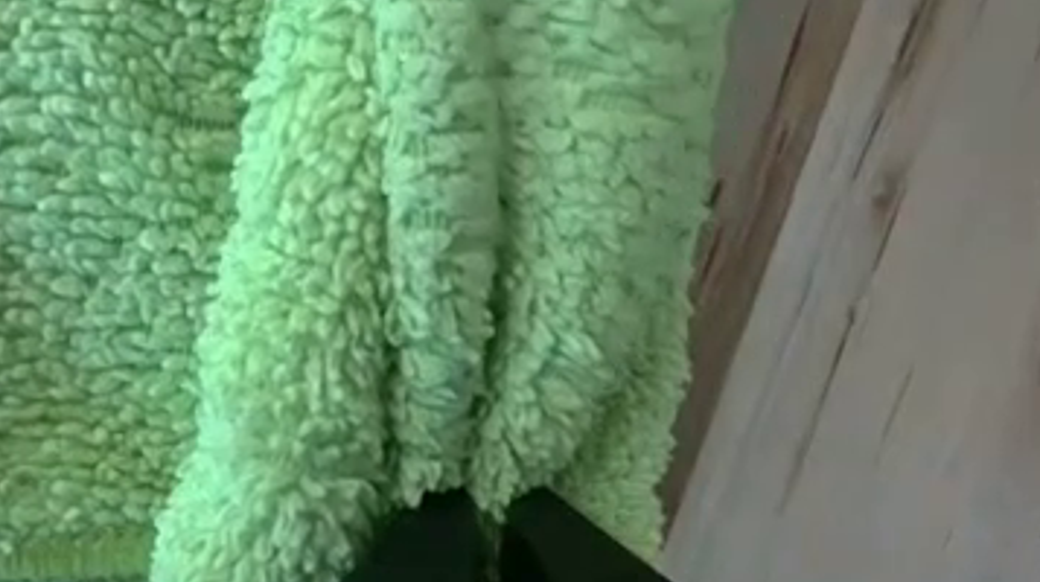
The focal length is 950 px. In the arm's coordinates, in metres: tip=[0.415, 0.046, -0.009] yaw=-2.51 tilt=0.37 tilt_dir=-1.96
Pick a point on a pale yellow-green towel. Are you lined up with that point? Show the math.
Pale yellow-green towel: at (345, 237)
Spot straight below the gripper: (458, 493)
Offset right in the image ≈ -0.018 m
Offset up in the image ≈ 0.033 m
Image right, in the arm's axes = (cos(yaw), sin(yaw)) = (cos(-2.51), sin(-2.51)) = (-0.807, -0.590)
Image up, in the arm's axes = (-sin(yaw), cos(yaw)) = (0.590, -0.807)
Move = offset right × image right + offset up × image up = -0.018 × (-0.807, -0.590) + 0.033 × (0.590, -0.807) = (0.034, -0.016) m
New position = tip + move = (0.415, 0.046) + (0.034, -0.016) = (0.449, 0.030) m
Distance to move = √(0.034² + (-0.016)²) = 0.038 m
Lined up (within 0.02 m)? 0.038 ≥ 0.02, so no
